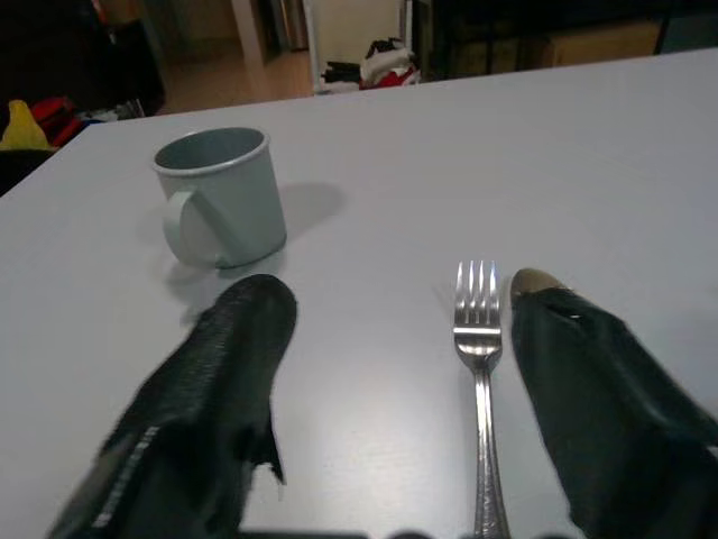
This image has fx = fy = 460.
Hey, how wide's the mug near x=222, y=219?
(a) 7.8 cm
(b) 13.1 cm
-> (a) 7.8 cm
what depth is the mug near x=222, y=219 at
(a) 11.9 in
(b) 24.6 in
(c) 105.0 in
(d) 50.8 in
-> (a) 11.9 in
